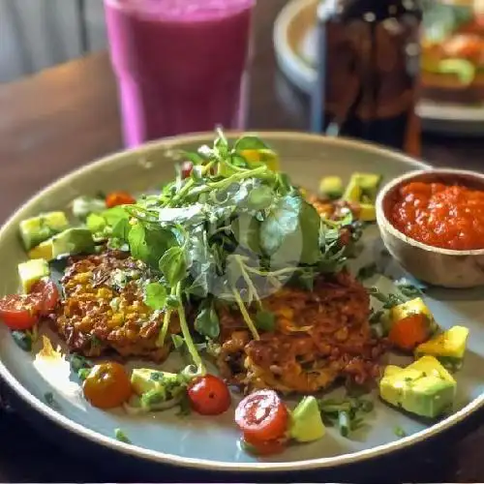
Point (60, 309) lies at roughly 721 millimetres from the camera.
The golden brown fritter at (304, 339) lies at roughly 685 millimetres from the camera.
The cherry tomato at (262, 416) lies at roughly 652 millimetres from the camera.
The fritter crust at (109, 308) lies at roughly 712 millimetres from the camera.
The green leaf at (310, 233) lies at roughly 700 millimetres from the camera.
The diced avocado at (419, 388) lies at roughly 662 millimetres from the camera.
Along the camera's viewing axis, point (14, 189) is 888 millimetres out.
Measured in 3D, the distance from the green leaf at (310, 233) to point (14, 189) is 262 millimetres.
